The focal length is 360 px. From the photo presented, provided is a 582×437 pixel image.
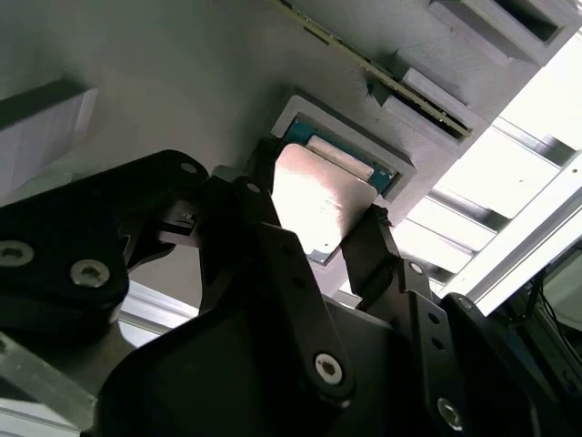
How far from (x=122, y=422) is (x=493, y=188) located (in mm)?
171

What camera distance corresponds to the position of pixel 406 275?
113 mm

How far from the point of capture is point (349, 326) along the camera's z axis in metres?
0.084

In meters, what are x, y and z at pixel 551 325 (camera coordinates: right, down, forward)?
(0.718, 0.298, 0.977)

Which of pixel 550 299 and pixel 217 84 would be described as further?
pixel 550 299

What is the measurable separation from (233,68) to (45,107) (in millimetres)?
66

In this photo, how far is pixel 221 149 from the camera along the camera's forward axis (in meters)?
0.155

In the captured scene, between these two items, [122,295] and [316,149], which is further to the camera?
[316,149]

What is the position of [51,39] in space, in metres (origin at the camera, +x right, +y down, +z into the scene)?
(-0.089, -0.067, 0.134)

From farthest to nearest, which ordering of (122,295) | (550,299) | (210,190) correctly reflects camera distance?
(550,299)
(210,190)
(122,295)

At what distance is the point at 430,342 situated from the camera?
8.3 cm

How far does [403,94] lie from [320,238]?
66 mm

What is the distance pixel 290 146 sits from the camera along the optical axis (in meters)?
0.133

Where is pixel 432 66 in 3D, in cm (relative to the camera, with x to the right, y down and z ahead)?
(5.3, -5.6, 13.3)

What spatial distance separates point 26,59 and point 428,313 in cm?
16.9

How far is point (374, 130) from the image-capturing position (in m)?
0.146

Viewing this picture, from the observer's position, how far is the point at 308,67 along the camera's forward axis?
0.444 feet

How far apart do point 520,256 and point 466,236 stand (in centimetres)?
3.3

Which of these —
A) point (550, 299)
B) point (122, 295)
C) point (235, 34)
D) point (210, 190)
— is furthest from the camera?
point (550, 299)

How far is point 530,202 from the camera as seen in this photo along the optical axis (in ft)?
0.555

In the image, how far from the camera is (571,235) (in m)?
0.177

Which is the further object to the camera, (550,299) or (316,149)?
(550,299)

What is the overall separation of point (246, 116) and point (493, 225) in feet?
0.431
